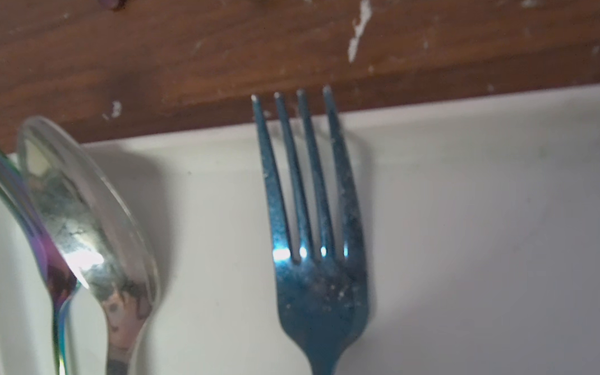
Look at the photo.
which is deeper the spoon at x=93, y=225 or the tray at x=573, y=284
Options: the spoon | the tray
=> the spoon
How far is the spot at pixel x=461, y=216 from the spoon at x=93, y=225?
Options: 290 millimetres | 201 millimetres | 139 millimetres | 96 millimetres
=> 96 millimetres
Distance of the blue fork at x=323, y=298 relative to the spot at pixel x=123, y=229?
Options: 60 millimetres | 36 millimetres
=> 60 millimetres
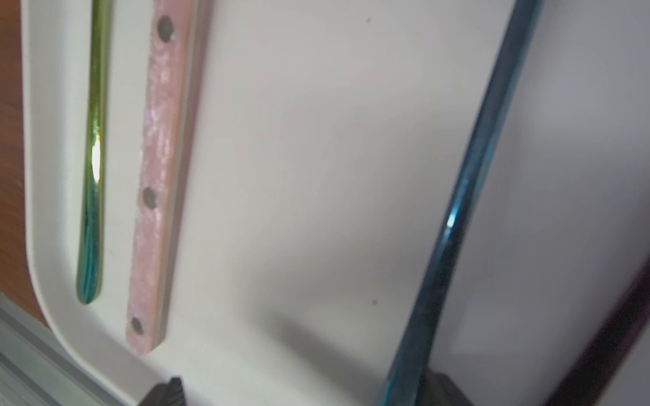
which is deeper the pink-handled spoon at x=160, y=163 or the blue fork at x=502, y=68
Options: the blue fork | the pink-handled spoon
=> the pink-handled spoon
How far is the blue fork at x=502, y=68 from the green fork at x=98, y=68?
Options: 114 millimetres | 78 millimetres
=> 114 millimetres
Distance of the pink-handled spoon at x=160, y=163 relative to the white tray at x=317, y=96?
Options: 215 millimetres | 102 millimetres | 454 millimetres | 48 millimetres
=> 48 millimetres
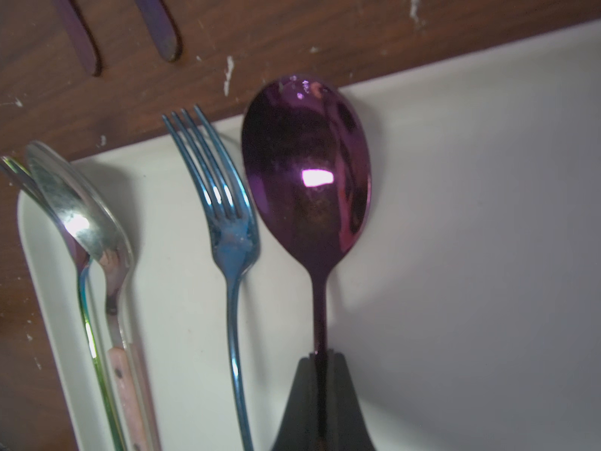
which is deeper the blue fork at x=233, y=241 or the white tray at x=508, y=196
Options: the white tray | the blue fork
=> the blue fork
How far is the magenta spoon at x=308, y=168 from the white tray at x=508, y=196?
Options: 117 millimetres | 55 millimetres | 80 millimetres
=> 55 millimetres
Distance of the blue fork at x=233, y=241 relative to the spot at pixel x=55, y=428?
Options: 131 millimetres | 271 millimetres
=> 271 millimetres
